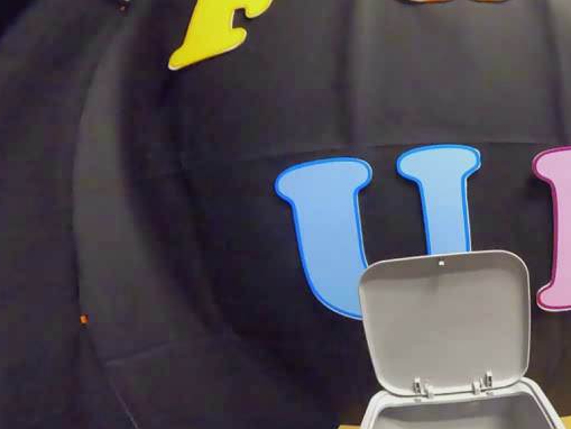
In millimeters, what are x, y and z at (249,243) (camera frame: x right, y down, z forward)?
(-66, 55, 651)

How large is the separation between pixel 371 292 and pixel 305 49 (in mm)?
504

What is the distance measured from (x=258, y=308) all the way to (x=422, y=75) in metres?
0.54

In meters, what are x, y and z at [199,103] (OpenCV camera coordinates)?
(-0.203, -0.255, 0.711)

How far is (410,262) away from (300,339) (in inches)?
14.47

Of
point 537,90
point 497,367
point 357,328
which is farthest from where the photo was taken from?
point 357,328

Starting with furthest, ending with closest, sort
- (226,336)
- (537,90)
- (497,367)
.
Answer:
(226,336) > (537,90) > (497,367)

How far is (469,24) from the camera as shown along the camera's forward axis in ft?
1.60

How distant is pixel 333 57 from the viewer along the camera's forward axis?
23.03 inches

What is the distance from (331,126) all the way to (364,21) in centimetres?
23.8

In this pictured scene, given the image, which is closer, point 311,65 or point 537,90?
point 537,90

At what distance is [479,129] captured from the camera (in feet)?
1.57

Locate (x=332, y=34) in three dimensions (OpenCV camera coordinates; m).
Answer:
(0.042, -0.373, 0.591)

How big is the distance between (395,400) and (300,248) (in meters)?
0.32

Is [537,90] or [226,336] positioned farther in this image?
[226,336]

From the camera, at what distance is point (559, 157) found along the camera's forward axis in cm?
42.5

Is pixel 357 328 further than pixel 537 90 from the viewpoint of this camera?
Yes

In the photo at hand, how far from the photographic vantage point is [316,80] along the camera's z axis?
596mm

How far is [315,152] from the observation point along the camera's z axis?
0.59 m

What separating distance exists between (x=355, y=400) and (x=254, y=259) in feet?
1.21

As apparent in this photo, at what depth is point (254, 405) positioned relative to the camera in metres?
0.69

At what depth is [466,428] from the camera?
13.93 inches

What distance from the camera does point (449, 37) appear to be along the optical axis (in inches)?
19.75
